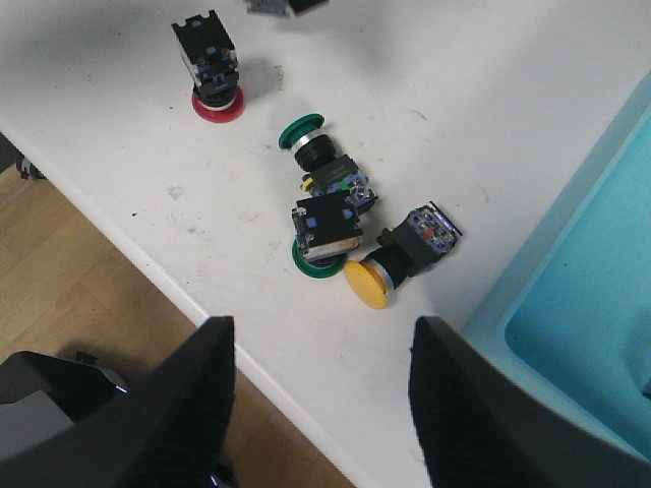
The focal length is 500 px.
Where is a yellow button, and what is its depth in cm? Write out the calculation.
Location: (367, 284)
Endpoints: (348, 261), (385, 305)
Apparent size = sqrt((385 - 348)**2 + (305 - 261)**2) = 57 px
Actual size ~ 3.7 cm
Depth = focal length * actual size / apparent size = 500 * 3.7 / 57 = 32.5 cm
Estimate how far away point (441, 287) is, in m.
0.35
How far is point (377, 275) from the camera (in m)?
0.32
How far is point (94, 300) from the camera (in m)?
1.03
